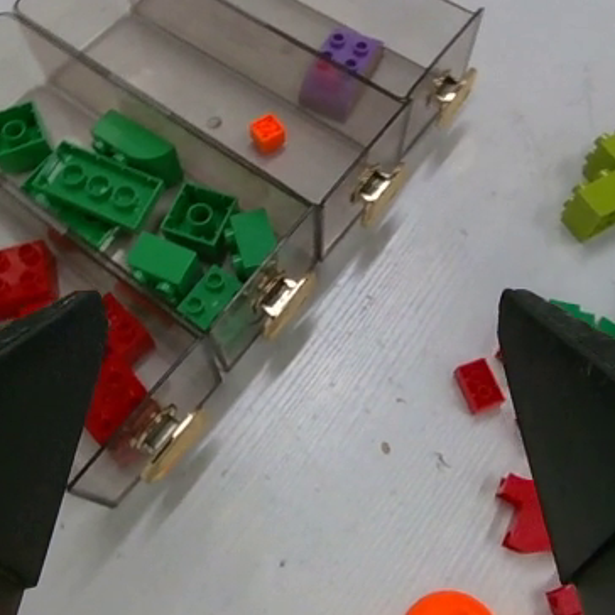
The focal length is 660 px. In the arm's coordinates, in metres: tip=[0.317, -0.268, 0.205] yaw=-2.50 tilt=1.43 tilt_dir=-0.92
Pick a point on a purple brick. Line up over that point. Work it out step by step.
Purple brick: pixel (330, 92)
Where the gripper would land: (315, 474)
Gap right in the picture ~ 0.009 m
Gap up in the picture ~ 0.204 m
Picture right, in the arm's axes = (cos(yaw), sin(yaw)) = (cos(-2.50), sin(-2.50)) = (-0.801, -0.598)
Picture up, in the arm's axes = (-sin(yaw), cos(yaw)) = (0.598, -0.801)
Move = gap right * picture right + gap up * picture up = 0.009 * (-0.801, -0.598) + 0.204 * (0.598, -0.801) = (0.115, -0.169) m
New position = tip + move = (0.317, -0.268) + (0.115, -0.169) = (0.432, -0.437) m
Distance to move = sqrt(0.115**2 + (-0.169)**2) = 0.204 m
Lined up already (within 0.02 m)? 0.204 >= 0.02, so no
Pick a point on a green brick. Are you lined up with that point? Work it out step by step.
Green brick: pixel (19, 146)
Where the gripper would land: (315, 474)
Gap right in the picture ~ -0.171 m
Gap up in the picture ~ 0.175 m
Picture right, in the arm's axes = (cos(yaw), sin(yaw)) = (cos(-2.50), sin(-2.50)) = (-0.801, -0.598)
Picture up, in the arm's axes = (-sin(yaw), cos(yaw)) = (0.598, -0.801)
Move = gap right * picture right + gap up * picture up = -0.171 * (-0.801, -0.598) + 0.175 * (0.598, -0.801) = (0.242, -0.038) m
New position = tip + move = (0.317, -0.268) + (0.242, -0.038) = (0.559, -0.306) m
Distance to move = sqrt(0.242**2 + (-0.038)**2) = 0.245 m
Lined up (within 0.02 m)? 0.245 >= 0.02, so no
